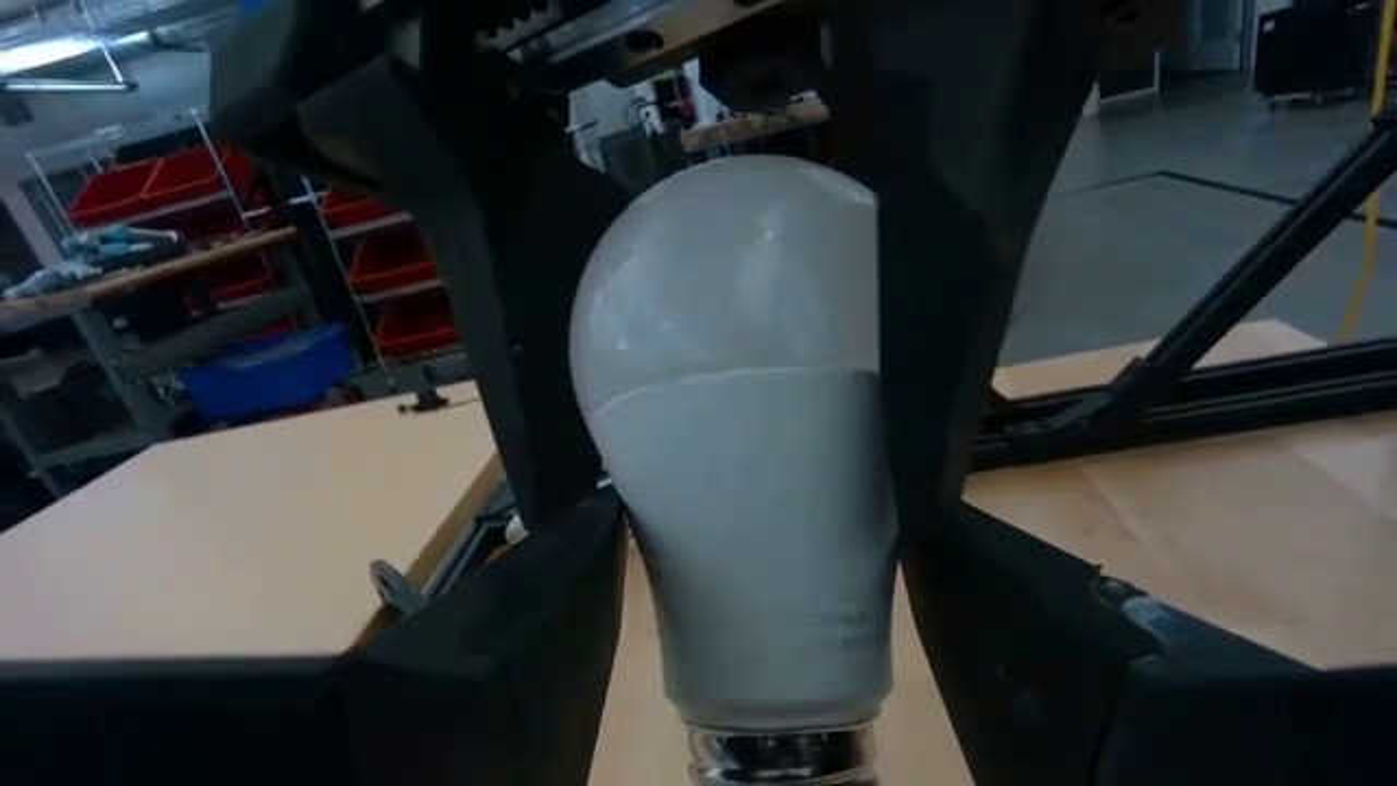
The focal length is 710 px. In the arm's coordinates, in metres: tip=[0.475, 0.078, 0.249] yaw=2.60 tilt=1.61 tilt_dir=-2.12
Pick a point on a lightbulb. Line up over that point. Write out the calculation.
Lightbulb: at (732, 437)
Going straight down, the gripper lands at: (768, 522)
Error right in the image: about -0.002 m
Error up in the image: about -0.019 m (measured in the arm's xy plane; from this camera angle, the point appears above the landing spot)
Image right, in the arm's axes = (cos(yaw), sin(yaw)) = (cos(2.60), sin(2.60)) = (-0.857, 0.516)
Image up, in the arm's axes = (-sin(yaw), cos(yaw)) = (-0.516, -0.857)
Move = error right * image right + error up * image up = -0.002 * (-0.857, 0.516) + (-0.019) * (-0.516, -0.857) = (0.012, 0.015) m
Goal = tip + move = (0.475, 0.078) + (0.012, 0.015) = (0.487, 0.093) m
Length of the move = sqrt(0.012^2 + 0.015^2) = 0.019 m
Lined up already (within 0.02 m)? 0.019 < 0.02, so yes
